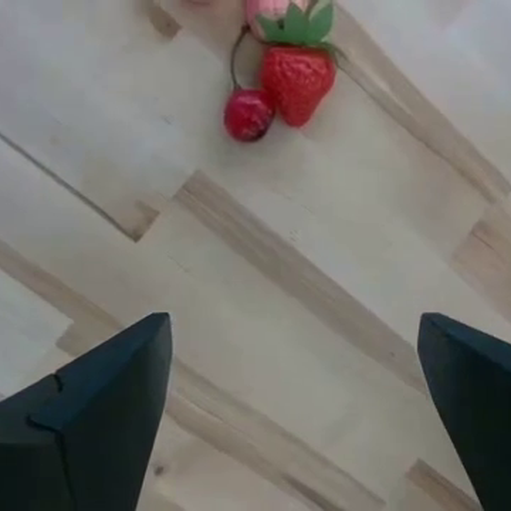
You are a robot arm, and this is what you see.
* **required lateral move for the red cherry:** left
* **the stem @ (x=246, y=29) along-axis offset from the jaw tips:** 13.5 cm
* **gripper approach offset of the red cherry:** 10.8 cm
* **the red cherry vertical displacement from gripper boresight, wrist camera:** up: 4.4 cm
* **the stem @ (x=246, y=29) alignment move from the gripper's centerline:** left: 2.0 cm and up: 7.8 cm
